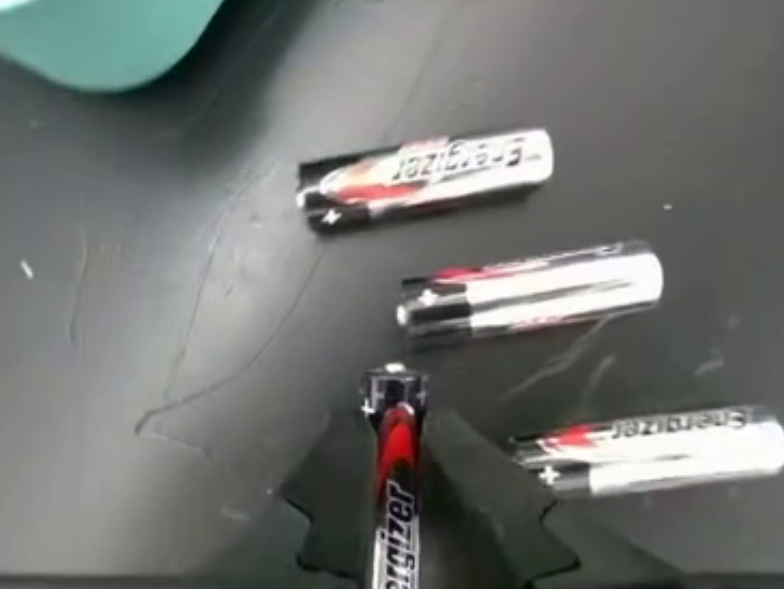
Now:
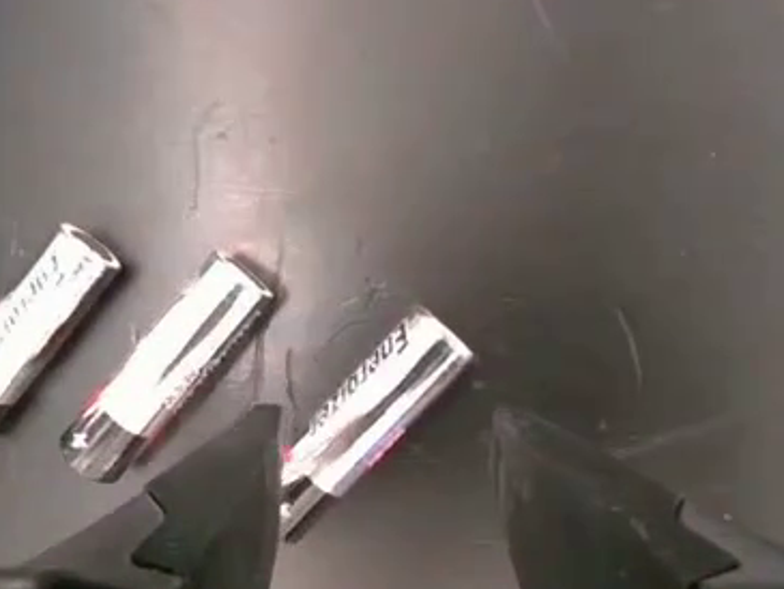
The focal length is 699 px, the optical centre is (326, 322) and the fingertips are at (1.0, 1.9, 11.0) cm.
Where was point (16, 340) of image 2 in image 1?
[434, 178]
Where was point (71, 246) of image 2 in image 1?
[541, 143]
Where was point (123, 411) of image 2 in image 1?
[479, 307]
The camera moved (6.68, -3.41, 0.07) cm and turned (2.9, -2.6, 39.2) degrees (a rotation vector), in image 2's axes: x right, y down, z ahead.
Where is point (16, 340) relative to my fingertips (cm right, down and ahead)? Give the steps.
Match in image 1: (434, 178)
Lens distortion: small
With the camera's turn undone = (434, 178) rotated by (-2.9, 2.6, -39.2) degrees = (360, 166)
Parallax in x = 360 - 16 = 344 px
Pixels from centre = 360 - 326 = 34 px
Depth = (focal length * move right - pixels from centre * move ahead) / parallax = (699 * 6.68 - 34 * 0.07) / 344 = (4669.32 - 2.38) / 344 = 4666.94 / 344 = 13.6 cm
Right of the camera = (x - centre x) * depth / focal length = (16 - 326) * 13.6 / 699 = -6.0 cm
Down from the camera = (y - centre y) * depth / focal length = (340 - 322) * 13.6 / 699 = 0.4 cm
From the fingertips = (right, down, depth) - fingertips = (-6.0, 0.4, 13.6) - (1.0, 1.9, 11.0) = (-7.0, -1.5, 2.6) cm
Between the fingers? no
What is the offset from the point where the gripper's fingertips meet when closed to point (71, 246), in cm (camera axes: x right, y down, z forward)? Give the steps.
Match in image 1: (541, 143)
Lens distortion: small
With the camera's turn undone = (541, 143) rotated by (-2.9, 2.6, -39.2) degrees = (420, 71)
Parallax in x = 420 - 71 = 349 px
Pixels from centre = 420 - 326 = 94 px
Depth = (focal length * move right - pixels from centre * move ahead) / parallax = (699 * 6.68 - 94 * 0.07) / 349 = (4669.32 - 6.58) / 349 = 4662.74 / 349 = 13.4 cm
Right of the camera = (x - centre x) * depth / focal length = (71 - 326) * 13.4 / 699 = -4.9 cm
Down from the camera = (y - centre y) * depth / focal length = (246 - 322) * 13.4 / 699 = -1.5 cm
From the fingertips = (right, down, depth) - fingertips = (-4.9, -1.5, 13.4) - (1.0, 1.9, 11.0) = (-5.9, -3.4, 2.4) cm
Between the fingers? no
